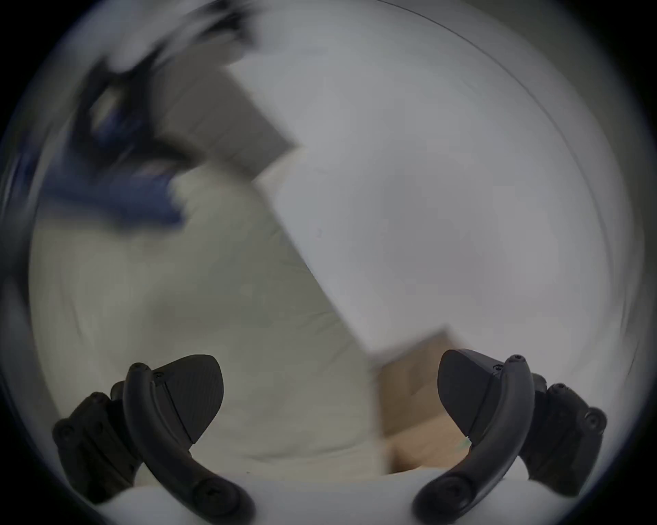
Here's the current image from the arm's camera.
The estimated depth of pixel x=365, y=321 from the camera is 44.9 inches.
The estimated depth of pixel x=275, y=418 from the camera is 12.8 inches.
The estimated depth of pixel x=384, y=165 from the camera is 41.6 inches.
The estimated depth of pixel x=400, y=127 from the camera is 39.8 inches.
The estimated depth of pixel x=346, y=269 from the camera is 45.2 inches.
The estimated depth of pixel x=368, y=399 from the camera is 25.8 inches.
